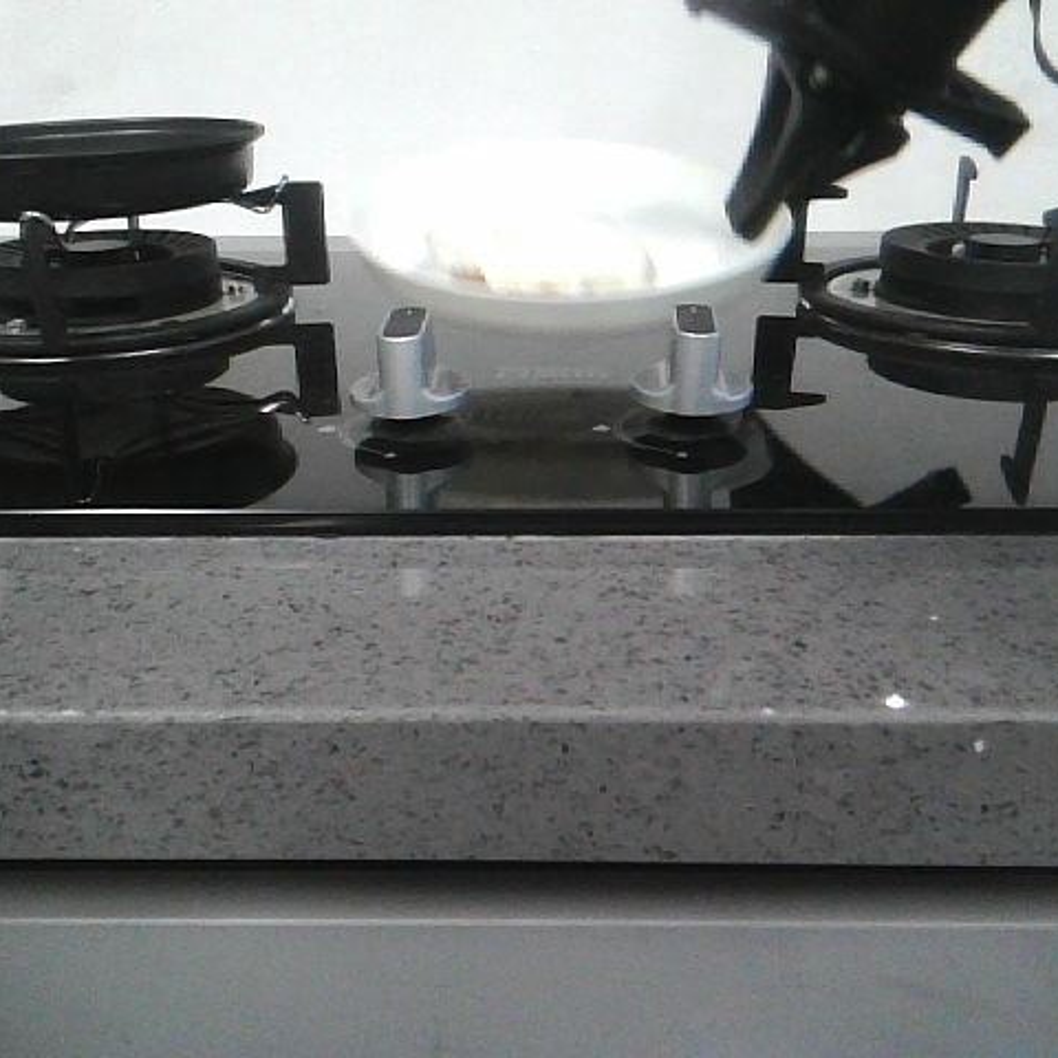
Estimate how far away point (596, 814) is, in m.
0.241
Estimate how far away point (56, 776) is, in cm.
23.9
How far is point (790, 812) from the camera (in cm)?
24.0
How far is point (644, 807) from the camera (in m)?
0.240
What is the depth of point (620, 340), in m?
0.812
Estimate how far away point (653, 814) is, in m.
0.240
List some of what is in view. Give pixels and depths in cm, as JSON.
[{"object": "black frying pan mint handle", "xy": [104, 166], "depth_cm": 43.4}]
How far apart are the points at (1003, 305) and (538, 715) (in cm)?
34.4
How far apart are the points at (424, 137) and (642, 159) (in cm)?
29.1
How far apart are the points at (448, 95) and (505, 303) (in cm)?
42.8
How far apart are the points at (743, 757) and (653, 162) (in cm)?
36.2
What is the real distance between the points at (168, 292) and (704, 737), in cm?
36.1
